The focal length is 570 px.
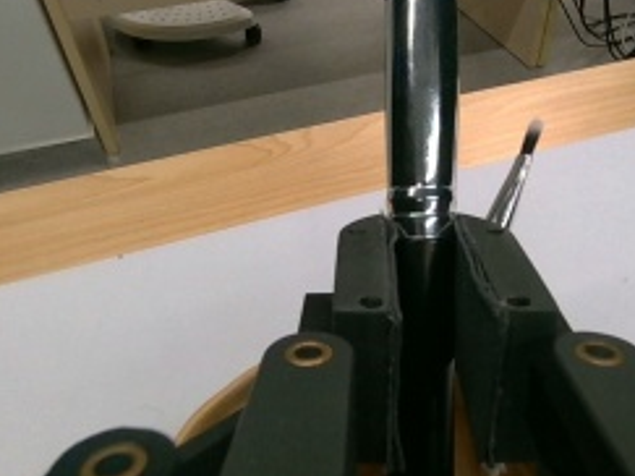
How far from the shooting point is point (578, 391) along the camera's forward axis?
60 mm

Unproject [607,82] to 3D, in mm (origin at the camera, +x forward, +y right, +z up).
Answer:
(372, 199, 107)

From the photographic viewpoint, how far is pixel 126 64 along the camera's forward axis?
1.716 metres

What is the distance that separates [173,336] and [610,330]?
0.167 meters

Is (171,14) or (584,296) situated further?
(171,14)

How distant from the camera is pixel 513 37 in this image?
1625mm

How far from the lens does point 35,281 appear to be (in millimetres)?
249

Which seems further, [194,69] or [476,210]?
[194,69]

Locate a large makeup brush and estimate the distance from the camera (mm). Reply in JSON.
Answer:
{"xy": [419, 103], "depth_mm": 88}

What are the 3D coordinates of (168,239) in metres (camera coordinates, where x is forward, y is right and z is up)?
(0.290, -0.074, -0.001)

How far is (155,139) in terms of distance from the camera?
4.634 feet

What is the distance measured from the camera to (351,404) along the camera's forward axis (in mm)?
62

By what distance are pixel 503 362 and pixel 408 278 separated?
0.024 meters

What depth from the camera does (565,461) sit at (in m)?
0.065

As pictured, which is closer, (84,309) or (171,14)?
(84,309)

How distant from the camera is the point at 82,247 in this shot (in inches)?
11.44

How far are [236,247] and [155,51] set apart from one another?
65.88 inches

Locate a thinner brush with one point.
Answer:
(516, 181)

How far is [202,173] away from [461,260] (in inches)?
10.13
